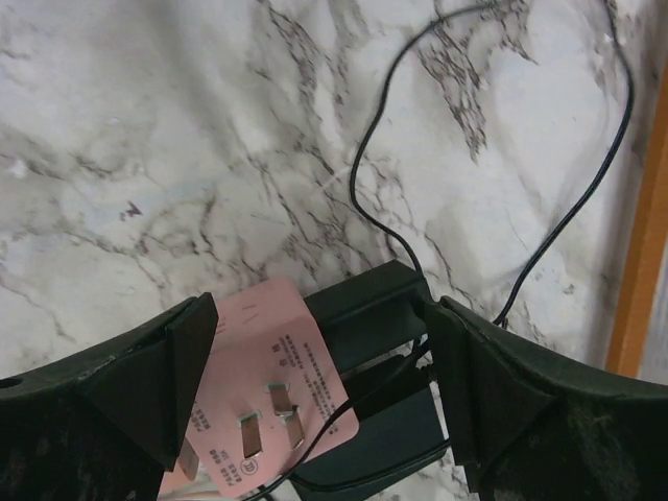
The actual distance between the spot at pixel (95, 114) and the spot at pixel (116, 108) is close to 0.9 cm.
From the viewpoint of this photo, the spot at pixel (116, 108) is 17.3 cm away.
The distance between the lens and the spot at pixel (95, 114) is 17.1 cm.
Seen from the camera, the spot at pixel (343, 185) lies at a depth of 20.1 cm.
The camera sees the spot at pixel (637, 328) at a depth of 23.1 cm.
